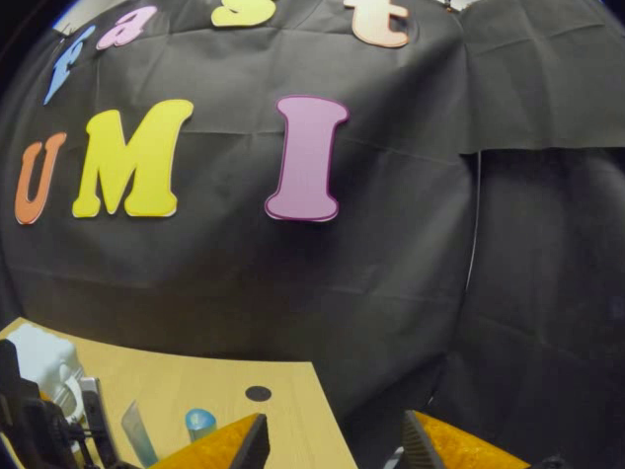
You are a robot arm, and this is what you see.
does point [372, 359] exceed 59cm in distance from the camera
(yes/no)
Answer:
yes
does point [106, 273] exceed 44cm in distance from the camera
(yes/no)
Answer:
yes
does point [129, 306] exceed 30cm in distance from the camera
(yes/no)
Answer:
yes
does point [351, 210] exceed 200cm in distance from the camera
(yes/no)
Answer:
no
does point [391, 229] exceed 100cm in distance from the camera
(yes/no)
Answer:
no
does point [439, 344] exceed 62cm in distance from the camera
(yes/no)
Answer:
yes
